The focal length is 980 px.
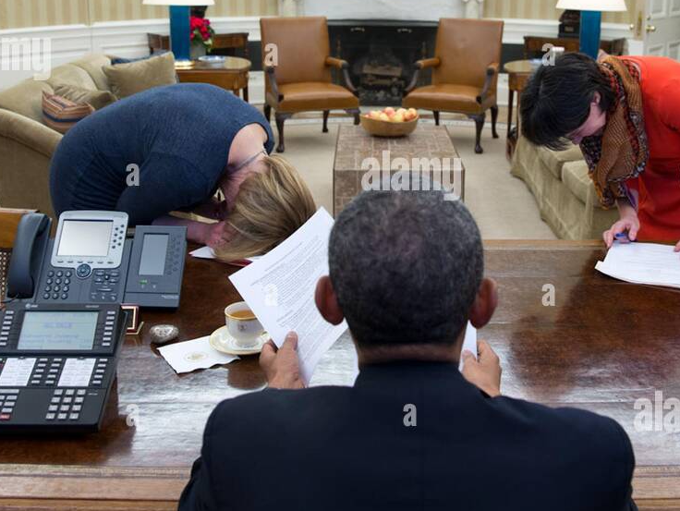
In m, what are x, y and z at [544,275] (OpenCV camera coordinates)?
(0.59, 0.06, 2.78)

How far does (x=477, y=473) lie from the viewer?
50.7 inches

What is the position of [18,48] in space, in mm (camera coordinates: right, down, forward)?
(-3020, -1957, 9404)

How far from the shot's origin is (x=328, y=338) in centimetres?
207

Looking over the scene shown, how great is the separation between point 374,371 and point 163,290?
126cm

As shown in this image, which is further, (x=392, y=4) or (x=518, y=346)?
(x=392, y=4)

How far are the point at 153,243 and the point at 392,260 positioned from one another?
134 cm

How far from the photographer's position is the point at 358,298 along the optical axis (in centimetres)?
138

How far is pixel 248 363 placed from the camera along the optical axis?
2.23 m

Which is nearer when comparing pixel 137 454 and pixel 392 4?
pixel 137 454

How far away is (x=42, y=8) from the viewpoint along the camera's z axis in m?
9.55

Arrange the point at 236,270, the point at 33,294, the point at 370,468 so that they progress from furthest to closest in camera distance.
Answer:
1. the point at 236,270
2. the point at 33,294
3. the point at 370,468

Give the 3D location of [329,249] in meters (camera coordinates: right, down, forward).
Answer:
(-0.01, -0.01, 1.42)

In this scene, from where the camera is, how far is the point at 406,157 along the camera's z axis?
638cm

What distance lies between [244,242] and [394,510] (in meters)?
1.39

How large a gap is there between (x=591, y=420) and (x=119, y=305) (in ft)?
3.57

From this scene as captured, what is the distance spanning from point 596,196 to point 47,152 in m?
2.80

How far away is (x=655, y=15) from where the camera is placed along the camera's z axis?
8.95 meters

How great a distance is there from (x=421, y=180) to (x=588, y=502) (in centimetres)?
472

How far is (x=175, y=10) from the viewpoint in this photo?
26.1 ft

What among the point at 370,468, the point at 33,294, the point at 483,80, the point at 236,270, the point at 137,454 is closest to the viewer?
the point at 370,468

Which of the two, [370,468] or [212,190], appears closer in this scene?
[370,468]

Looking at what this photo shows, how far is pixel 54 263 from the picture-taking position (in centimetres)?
230
